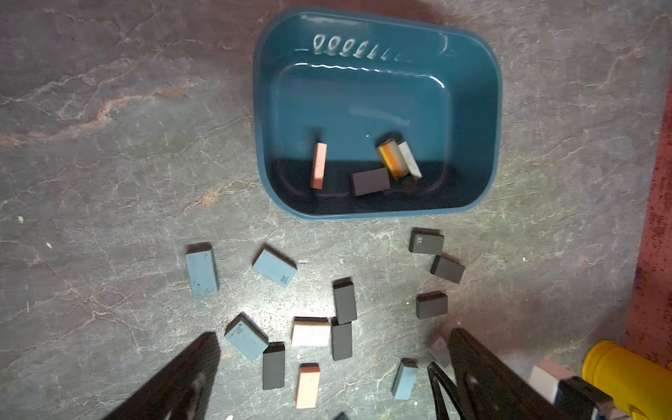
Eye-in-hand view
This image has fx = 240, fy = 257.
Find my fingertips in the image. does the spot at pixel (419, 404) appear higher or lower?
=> lower
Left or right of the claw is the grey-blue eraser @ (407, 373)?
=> right
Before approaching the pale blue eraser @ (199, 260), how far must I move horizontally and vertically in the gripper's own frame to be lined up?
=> 5.4 inches left, 2.6 inches down
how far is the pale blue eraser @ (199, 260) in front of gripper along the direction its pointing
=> 5.2 inches
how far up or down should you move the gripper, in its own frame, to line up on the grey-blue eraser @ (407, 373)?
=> 9.7 inches down
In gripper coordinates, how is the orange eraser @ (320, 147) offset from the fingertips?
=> 0.5 inches left, 1.2 inches up, 7.1 inches forward
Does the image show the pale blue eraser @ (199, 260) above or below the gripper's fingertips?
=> above
